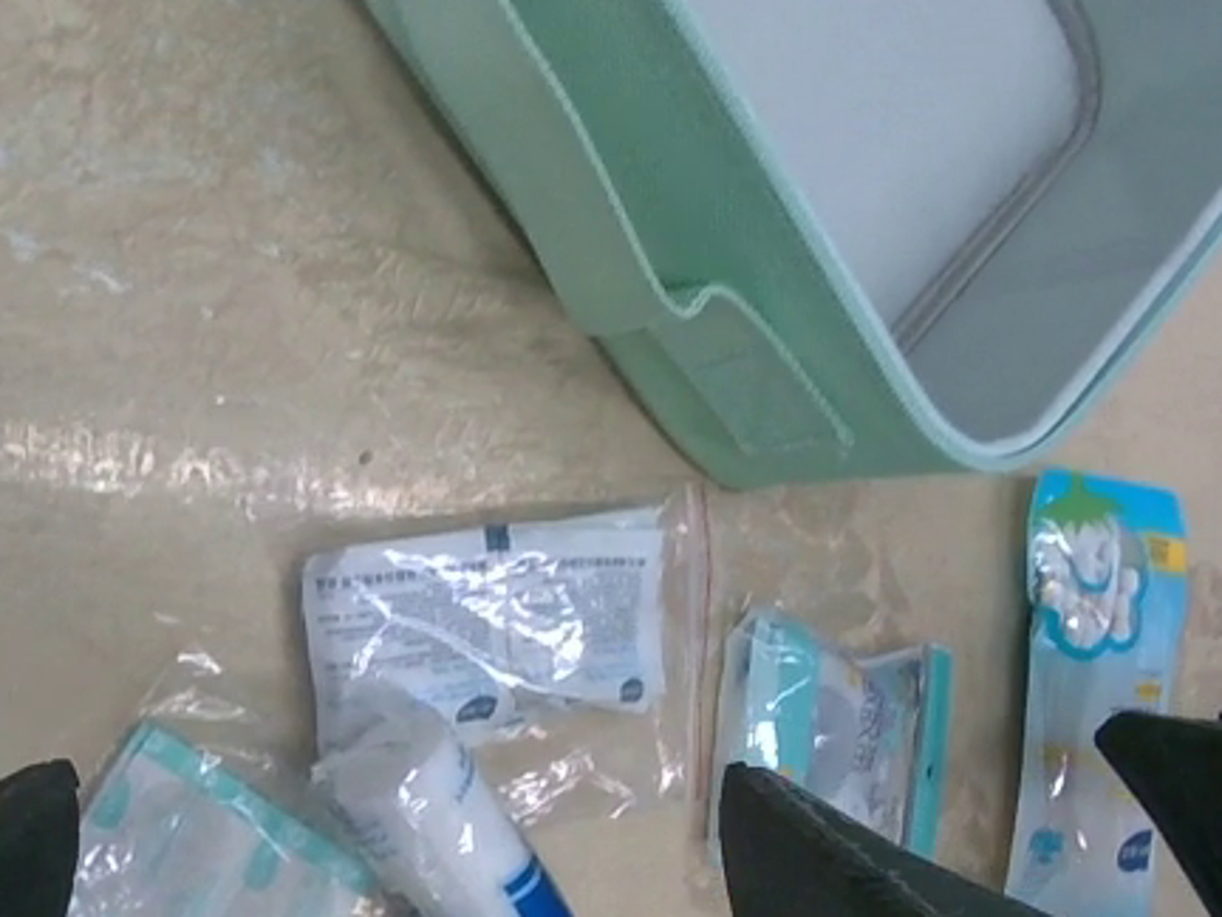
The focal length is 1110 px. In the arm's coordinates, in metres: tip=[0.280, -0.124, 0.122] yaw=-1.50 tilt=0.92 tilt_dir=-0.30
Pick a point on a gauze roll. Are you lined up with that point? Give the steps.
Gauze roll: pixel (417, 805)
Spot straight below the gripper: (199, 711)
Gap right in the image ≈ 0.038 m
Gap up in the image ≈ -0.018 m
Image right, in the arm's axes = (cos(yaw), sin(yaw)) = (cos(-1.50), sin(-1.50)) = (0.071, -0.997)
Image up, in the arm's axes = (-sin(yaw), cos(yaw)) = (0.997, 0.071)
Move = gap right × image right + gap up × image up = 0.038 × (0.071, -0.997) + (-0.018) × (0.997, 0.071) = (-0.015, -0.039) m
New position = tip + move = (0.280, -0.124) + (-0.015, -0.039) = (0.265, -0.163) m
Length of the move = √((-0.015)² + (-0.039)²) = 0.042 m
Lined up (within 0.02 m)? 0.042 ≥ 0.02, so no
